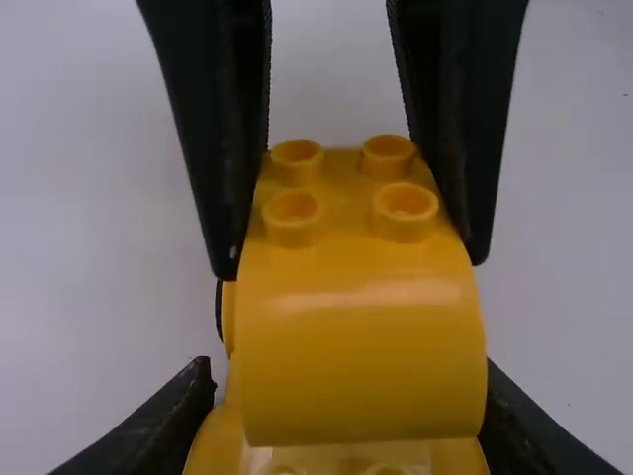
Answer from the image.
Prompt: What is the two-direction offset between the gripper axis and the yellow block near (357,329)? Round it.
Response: You point straight at the yellow block near (357,329) after moving 0 centimetres right and 4 centimetres up.

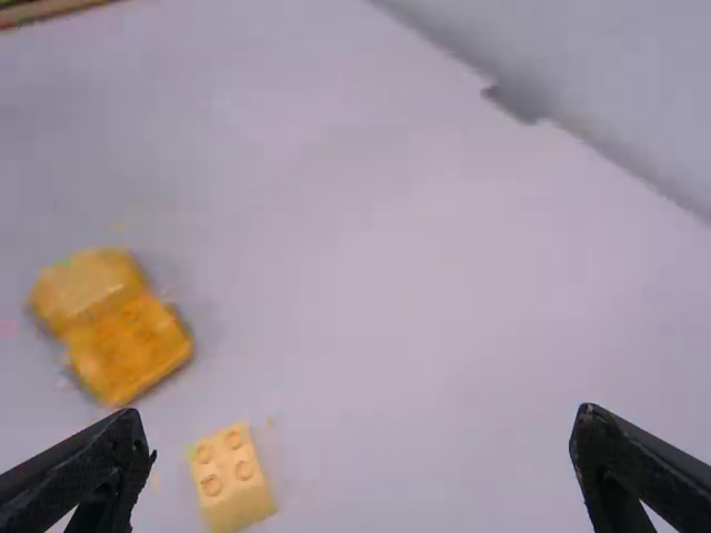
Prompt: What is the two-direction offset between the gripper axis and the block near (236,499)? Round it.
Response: You point straight at the block near (236,499) after moving 6 centimetres left and 12 centimetres down.

